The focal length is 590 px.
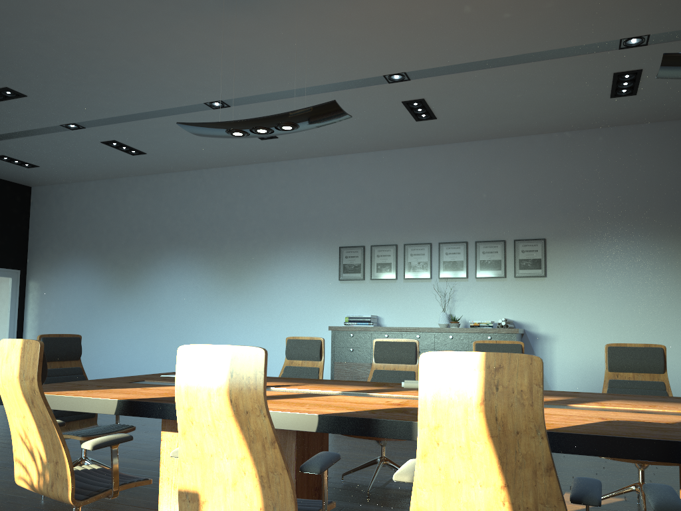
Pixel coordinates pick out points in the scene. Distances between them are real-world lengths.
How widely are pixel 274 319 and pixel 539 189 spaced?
409cm

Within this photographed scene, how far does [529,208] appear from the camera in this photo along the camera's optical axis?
750cm

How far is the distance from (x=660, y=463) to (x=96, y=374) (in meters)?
8.75

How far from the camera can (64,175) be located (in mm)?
9931

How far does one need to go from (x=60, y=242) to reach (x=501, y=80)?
26.5 feet

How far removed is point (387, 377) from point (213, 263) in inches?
200

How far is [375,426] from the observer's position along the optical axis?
8.55 ft

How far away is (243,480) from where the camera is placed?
90.6 inches

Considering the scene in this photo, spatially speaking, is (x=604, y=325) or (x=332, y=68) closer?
(x=332, y=68)

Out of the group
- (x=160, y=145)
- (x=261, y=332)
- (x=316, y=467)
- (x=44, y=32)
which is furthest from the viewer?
(x=261, y=332)

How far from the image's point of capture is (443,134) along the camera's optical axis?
757 centimetres

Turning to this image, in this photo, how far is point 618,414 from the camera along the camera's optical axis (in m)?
2.88

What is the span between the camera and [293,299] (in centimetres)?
863

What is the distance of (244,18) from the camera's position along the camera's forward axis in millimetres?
4828

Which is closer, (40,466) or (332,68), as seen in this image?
(40,466)

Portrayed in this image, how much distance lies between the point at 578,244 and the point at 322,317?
3.53m

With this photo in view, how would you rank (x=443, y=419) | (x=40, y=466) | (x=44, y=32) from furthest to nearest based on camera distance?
1. (x=44, y=32)
2. (x=40, y=466)
3. (x=443, y=419)

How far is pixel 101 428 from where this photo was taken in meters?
4.45

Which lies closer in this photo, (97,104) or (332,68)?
(332,68)

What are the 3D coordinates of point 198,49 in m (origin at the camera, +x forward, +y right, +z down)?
(5.37, -1.29, -2.12)

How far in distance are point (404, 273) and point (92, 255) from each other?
219 inches

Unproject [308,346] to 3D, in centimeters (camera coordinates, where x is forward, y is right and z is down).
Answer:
(515, -28, 56)

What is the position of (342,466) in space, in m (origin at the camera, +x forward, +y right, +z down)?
(5.15, 0.01, 1.60)
